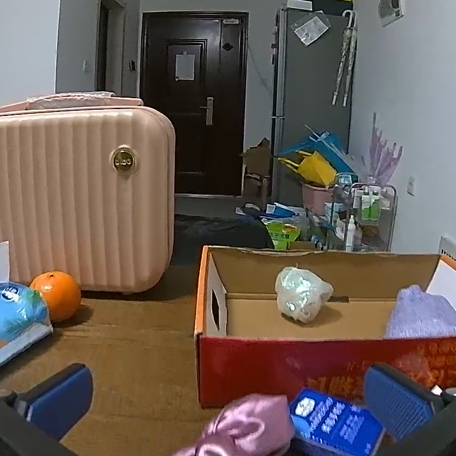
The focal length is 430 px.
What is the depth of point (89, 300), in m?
0.529
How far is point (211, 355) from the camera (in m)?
0.323
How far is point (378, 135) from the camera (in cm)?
230.7
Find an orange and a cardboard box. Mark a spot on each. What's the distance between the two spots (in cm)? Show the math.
Orange: at (59, 289), depth ≈ 45.5 cm
Cardboard box: at (249, 348), depth ≈ 32.1 cm
Difference in the image plane ≈ 21.0 cm
Depth difference = 45.5 - 32.1 = 13.4 cm
Distance = √(difference in the image plane² + depth difference²) = √(21.0² + 13.4²) = 24.9 cm
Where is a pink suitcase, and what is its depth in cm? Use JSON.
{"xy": [75, 186], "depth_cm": 48.0}
